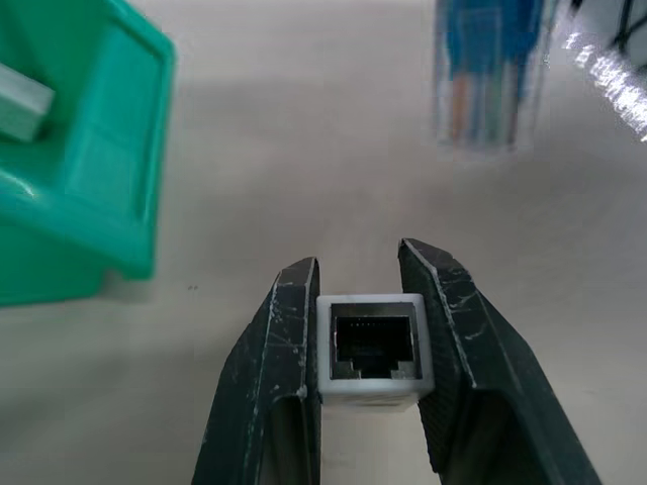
the spot at [295, 223] or the spot at [388, 385] nearer camera:
The spot at [388, 385].
estimated depth of the spot at [284, 344]:
6.5 cm.
estimated depth of the spot at [83, 322]:
12.2 cm.
the spot at [28, 122] range from camera:
16.1 cm.
proximity winner the spot at [344, 98] vs the spot at [93, 202]:
The spot at [93, 202].
